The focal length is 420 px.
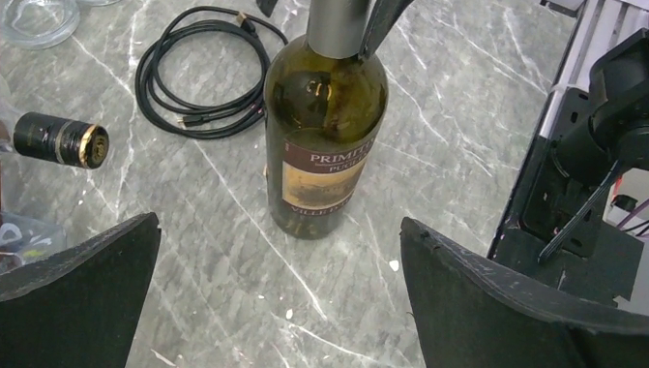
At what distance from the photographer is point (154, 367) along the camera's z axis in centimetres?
33.5

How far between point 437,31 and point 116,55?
0.39 metres

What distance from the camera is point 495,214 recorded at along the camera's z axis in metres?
0.43

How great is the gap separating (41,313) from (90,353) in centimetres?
2.6

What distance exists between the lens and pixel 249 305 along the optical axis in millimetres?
365

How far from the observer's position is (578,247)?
41.1cm

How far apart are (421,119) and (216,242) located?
0.844ft

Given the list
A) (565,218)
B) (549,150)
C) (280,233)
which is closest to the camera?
(280,233)

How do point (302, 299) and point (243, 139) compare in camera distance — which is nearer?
point (302, 299)

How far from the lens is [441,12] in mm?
549

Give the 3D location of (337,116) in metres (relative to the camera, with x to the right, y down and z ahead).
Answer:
(0.006, -0.036, 0.225)

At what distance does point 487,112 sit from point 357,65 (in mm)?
316

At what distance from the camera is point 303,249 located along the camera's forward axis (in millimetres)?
392

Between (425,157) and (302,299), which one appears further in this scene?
(425,157)

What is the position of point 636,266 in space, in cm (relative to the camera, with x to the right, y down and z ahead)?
(29.5, 7.8, 41.5)

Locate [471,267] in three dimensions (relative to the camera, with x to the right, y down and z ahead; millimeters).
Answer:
(34, 19, 100)

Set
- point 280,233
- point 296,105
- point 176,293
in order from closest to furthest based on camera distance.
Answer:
point 296,105
point 176,293
point 280,233

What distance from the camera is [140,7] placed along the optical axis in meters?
0.50

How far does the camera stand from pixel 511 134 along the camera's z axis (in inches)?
18.66

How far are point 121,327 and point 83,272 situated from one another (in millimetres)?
30

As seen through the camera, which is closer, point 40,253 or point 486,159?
point 40,253

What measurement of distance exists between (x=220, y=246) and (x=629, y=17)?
0.60 m

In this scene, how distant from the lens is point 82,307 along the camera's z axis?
0.09 m
